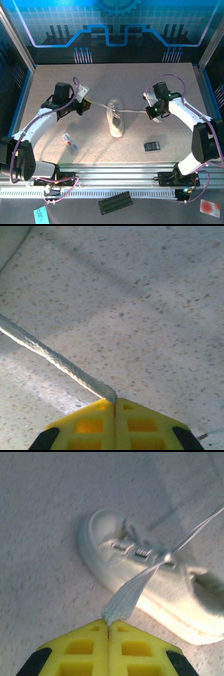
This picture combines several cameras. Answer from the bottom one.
Give the depth of the surface at (13, 610) relative to the camera. [mm] Number only. 232
please estimate depth for the surface at (169, 510)
[mm] Number only. 356
is the surface at (60, 496) more distant from the lens than the surface at (88, 603) yep
